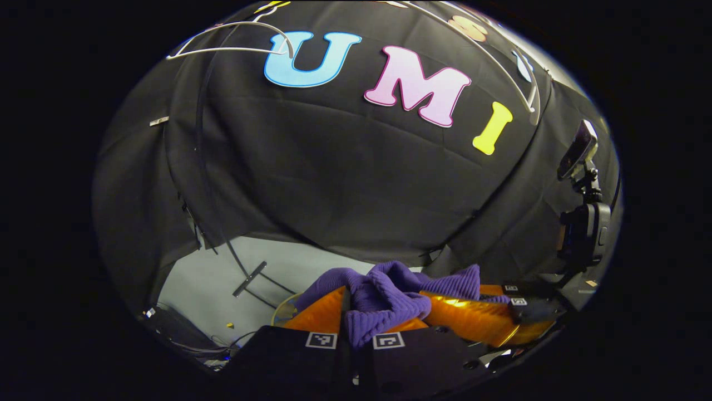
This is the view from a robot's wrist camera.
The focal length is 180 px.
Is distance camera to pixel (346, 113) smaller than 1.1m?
yes
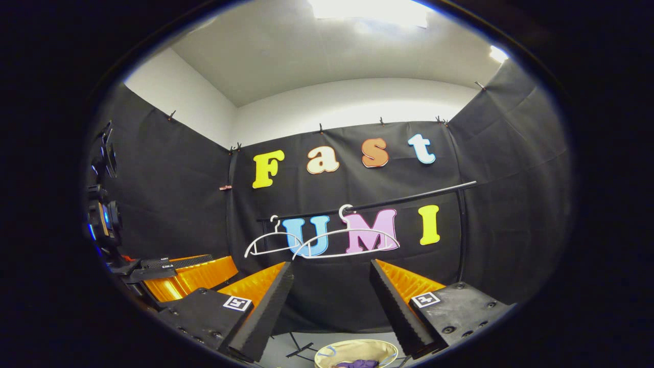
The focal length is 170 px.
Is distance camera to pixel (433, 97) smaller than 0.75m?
no
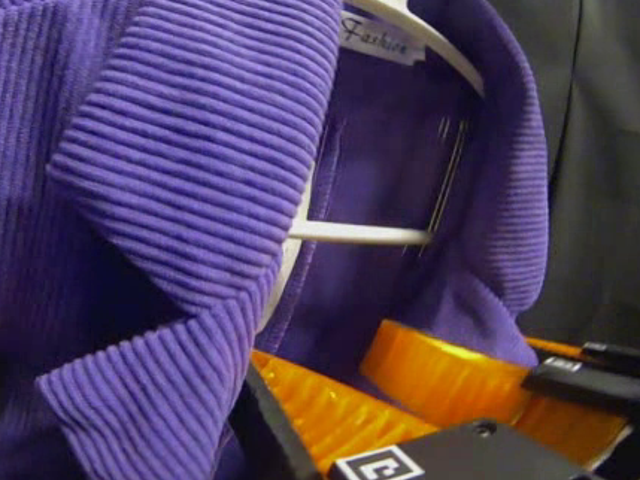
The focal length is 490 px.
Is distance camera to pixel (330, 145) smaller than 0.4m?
yes
